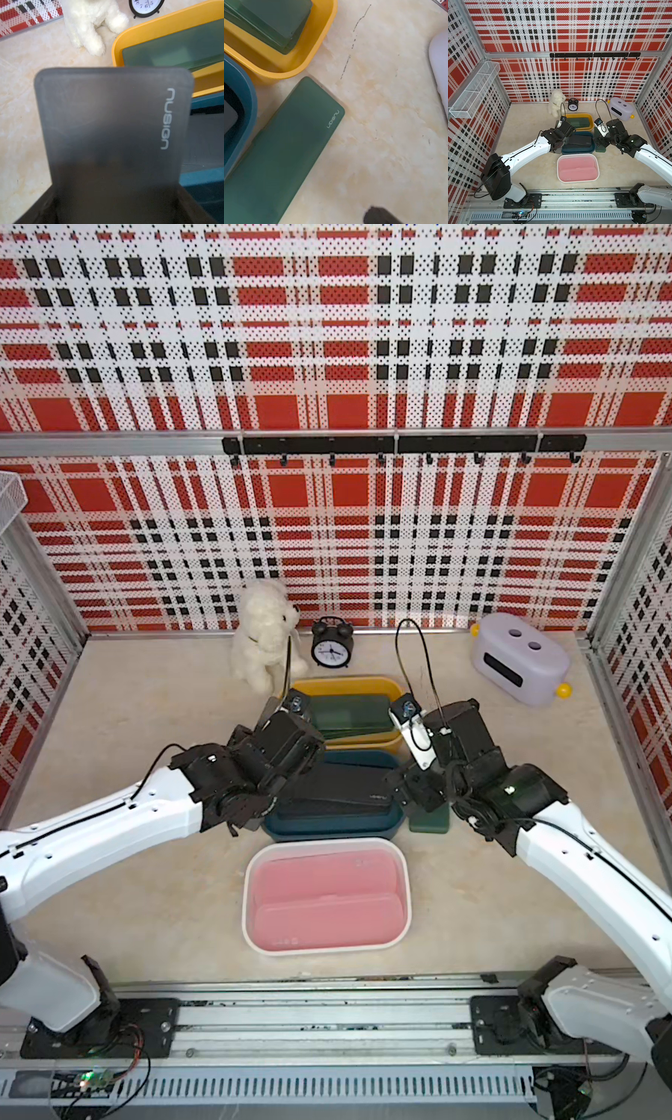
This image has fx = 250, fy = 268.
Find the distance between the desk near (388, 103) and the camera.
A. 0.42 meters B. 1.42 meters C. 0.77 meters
A. 0.42 meters
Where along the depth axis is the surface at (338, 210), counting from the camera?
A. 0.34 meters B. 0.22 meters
A. 0.34 meters
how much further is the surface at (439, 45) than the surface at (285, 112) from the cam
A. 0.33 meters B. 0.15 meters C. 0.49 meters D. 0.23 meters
B. 0.15 meters
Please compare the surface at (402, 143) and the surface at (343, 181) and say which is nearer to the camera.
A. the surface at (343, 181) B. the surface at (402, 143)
A. the surface at (343, 181)
